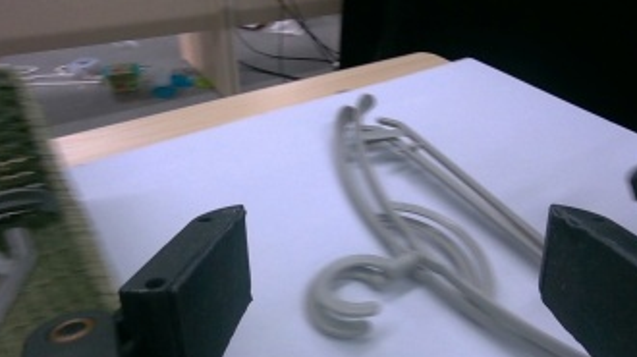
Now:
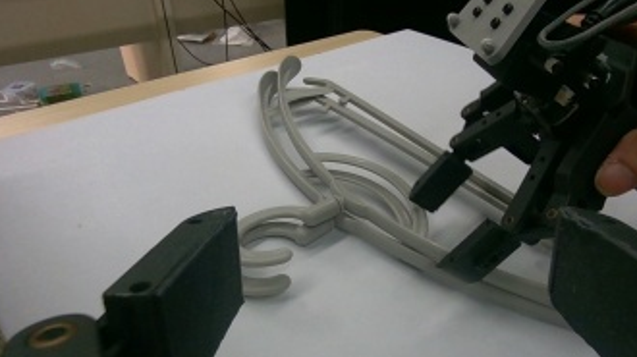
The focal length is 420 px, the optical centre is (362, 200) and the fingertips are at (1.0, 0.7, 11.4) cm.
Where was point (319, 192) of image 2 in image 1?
[394, 238]
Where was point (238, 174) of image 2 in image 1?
[320, 213]
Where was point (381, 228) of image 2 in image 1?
[452, 284]
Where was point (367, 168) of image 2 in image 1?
[438, 221]
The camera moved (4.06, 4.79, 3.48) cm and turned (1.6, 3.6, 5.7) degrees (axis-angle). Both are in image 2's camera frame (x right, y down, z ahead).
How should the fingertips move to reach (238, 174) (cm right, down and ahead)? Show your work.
Same point in image 1: (320, 213)
Lens distortion: small
Without the rotation = (320, 213) rotated by (-1.6, -3.6, -5.7) degrees = (295, 230)
Disparity in x = 295 - 238 = 57 px
Pixels from centre = 295 - 362 = -67 px
Depth = (focal length * move right - pixels from centre * move ahead) / disparity = (420 * 4.06 - (-67) * 3.48) / 57 = (1705.2 - (-233.16)) / 57 = 1938.36 / 57 = 34.0 cm
Right of the camera = (x - centre x) * depth / focal length = (238 - 362) * 34.0 / 420 = -10.0 cm
Down from the camera = (y - centre y) * depth / focal length = (174 - 200) * 34.0 / 420 = -2.1 cm
Offset = (right, down, depth) - fingertips = (-10.0, -2.1, 34.0) - (1.0, 0.7, 11.4) = (-11.0, -2.8, 22.6) cm
If I closed now, would that point be between the fingertips? no
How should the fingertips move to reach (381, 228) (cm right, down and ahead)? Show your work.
Same point in image 1: (452, 284)
Lens distortion: small
Without the rotation = (452, 284) rotated by (-1.6, -3.6, -5.7) degrees = (434, 287)
Disparity in y = 287 - 228 = 59 px
Pixels from centre = 287 - 200 = 87 px
Depth = (focal length * move down - pixels from centre * move ahead) / disparity = (420 * 4.79 - 87 * 3.48) / 59 = (2011.8 - 302.76) / 59 = 1709.04 / 59 = 29.0 cm
Right of the camera = (x - centre x) * depth / focal length = (381 - 362) * 29.0 / 420 = 1.3 cm
Down from the camera = (y - centre y) * depth / focal length = (228 - 200) * 29.0 / 420 = 1.9 cm
Offset = (right, down, depth) - fingertips = (1.3, 1.9, 29.0) - (1.0, 0.7, 11.4) = (0.3, 1.2, 17.6) cm
If I closed now, would that point be between the fingertips? no
